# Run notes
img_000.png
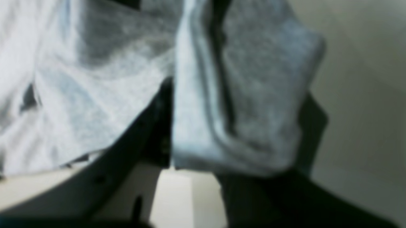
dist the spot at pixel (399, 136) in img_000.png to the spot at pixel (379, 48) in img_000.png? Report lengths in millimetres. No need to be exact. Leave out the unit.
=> 34
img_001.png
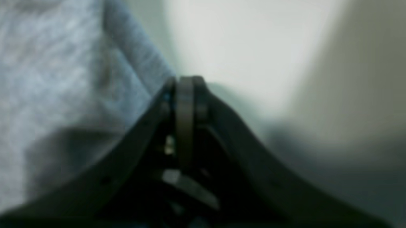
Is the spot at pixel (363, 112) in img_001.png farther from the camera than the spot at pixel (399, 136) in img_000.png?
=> Yes.
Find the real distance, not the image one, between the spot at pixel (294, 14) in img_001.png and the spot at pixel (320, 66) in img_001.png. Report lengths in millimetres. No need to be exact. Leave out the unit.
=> 31
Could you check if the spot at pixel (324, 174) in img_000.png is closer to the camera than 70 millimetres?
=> No.
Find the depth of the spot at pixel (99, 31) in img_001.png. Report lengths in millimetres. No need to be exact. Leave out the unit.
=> 115
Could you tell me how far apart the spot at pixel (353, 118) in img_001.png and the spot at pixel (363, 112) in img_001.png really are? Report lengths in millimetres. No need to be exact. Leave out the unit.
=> 6
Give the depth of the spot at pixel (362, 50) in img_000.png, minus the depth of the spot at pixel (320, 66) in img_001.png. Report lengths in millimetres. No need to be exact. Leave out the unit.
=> -33
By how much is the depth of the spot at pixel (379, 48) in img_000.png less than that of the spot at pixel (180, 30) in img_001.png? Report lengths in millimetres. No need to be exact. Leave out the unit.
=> 37
